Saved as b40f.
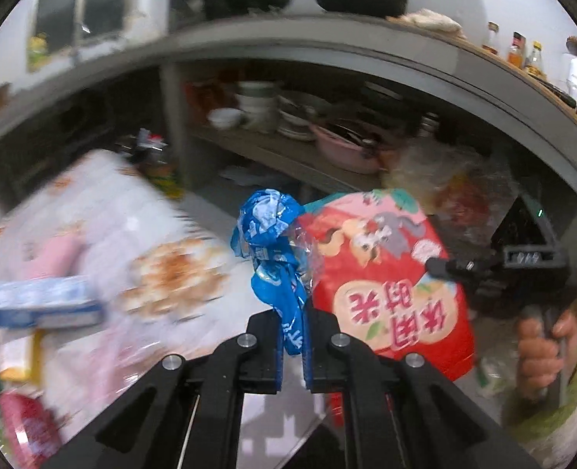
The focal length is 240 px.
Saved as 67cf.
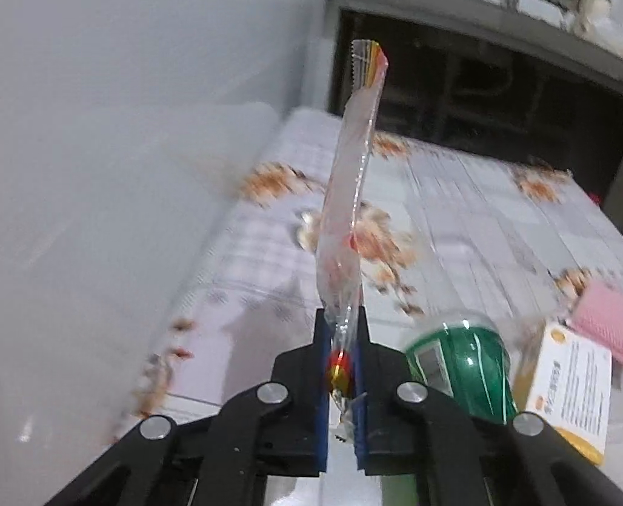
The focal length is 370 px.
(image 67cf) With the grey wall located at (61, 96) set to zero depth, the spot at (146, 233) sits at 4 in.
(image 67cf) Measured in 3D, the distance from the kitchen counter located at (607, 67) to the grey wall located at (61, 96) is 50 in.
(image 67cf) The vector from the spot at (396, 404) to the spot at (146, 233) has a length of 7 in.
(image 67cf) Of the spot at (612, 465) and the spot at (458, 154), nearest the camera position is the spot at (612, 465).
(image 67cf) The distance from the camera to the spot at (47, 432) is 5 in.
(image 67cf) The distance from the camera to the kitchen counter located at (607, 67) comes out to 29 in.
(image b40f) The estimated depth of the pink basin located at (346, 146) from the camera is 22 in.
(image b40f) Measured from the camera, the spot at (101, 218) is 11 in away.
